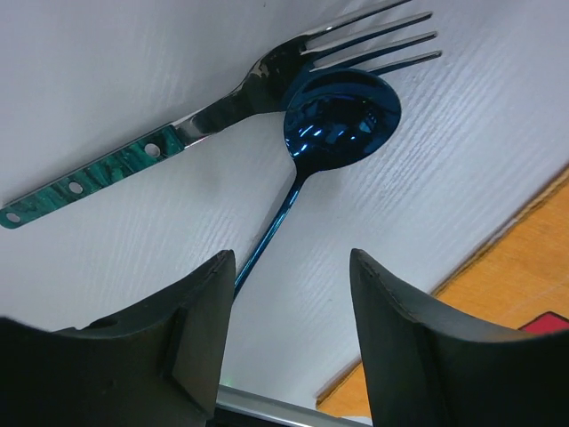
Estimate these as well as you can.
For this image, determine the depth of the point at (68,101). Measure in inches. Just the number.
5.6
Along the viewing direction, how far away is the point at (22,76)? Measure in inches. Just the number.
5.4
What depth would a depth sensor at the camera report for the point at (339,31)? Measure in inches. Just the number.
4.8
